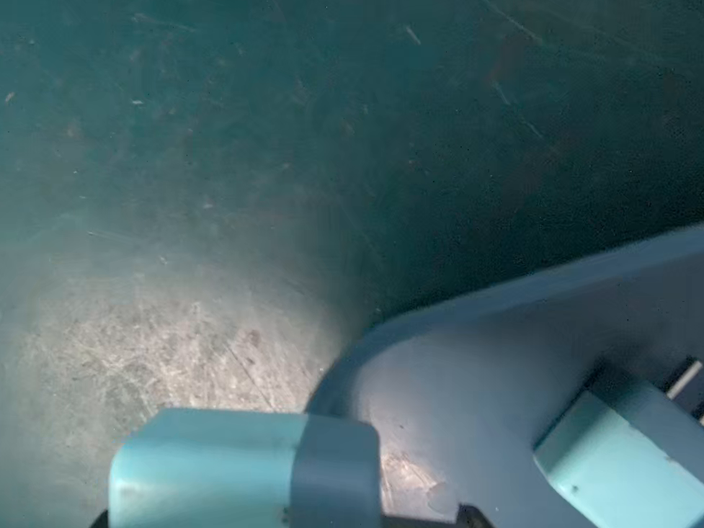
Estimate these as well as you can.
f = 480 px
The blue box at (553, 302) — depth (inches)? Format: JSON
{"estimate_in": 8.0}
Give the 3D distance separating the blue box at (553, 302) and the spot at pixel (425, 514). In inches, please. Format: JSON
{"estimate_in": 3.7}
what depth is the spot at pixel (625, 45) at
In inches, please. Format: JSON
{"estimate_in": 8.0}
What's the distance from my viewpoint to the spot at pixel (140, 505) (inches)? Format: JSON
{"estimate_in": 3.1}
